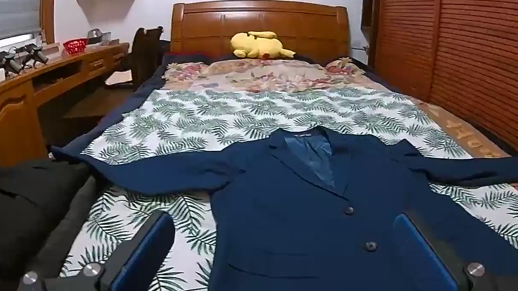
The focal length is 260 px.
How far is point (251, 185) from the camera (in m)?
0.51
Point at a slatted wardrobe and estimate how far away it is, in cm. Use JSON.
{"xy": [478, 4], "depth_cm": 77.8}
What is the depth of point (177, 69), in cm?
158.8
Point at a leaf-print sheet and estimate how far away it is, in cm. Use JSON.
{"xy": [211, 119], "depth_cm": 88.7}
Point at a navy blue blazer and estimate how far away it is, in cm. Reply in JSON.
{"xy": [309, 237], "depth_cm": 39.1}
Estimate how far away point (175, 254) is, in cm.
33.8
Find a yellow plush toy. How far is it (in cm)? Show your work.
Pixel: (259, 45)
Opposite edges: (230, 45), (282, 45)
Apparent size = 282 - 230 = 52 px
Physical size ≈ 37.8 cm
Depth = focal length * physical size / apparent size = 260 * 37.8 / 52 = 189.0 cm
